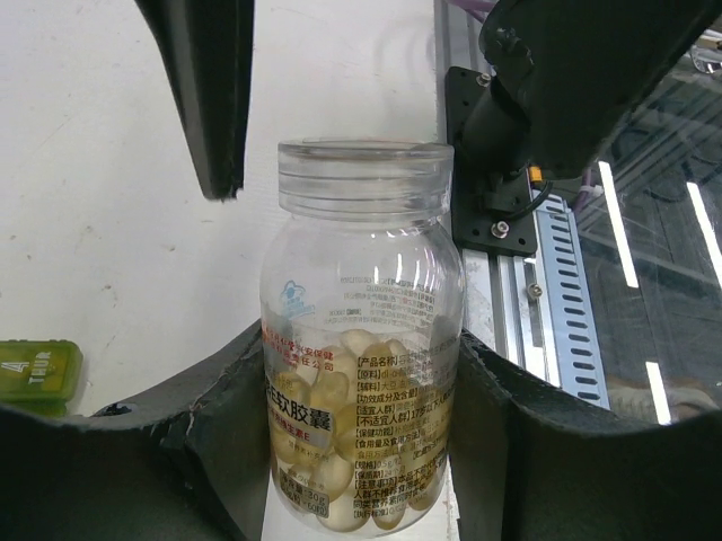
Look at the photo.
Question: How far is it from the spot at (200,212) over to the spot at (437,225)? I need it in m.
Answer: roughly 0.235 m

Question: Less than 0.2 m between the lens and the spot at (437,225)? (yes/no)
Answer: yes

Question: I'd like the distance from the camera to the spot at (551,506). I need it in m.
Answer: roughly 0.062 m

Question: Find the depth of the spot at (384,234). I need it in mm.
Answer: roughly 91 mm

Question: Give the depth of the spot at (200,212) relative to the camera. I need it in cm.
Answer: roughly 29.7 cm

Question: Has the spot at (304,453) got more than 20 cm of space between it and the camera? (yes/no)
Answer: no

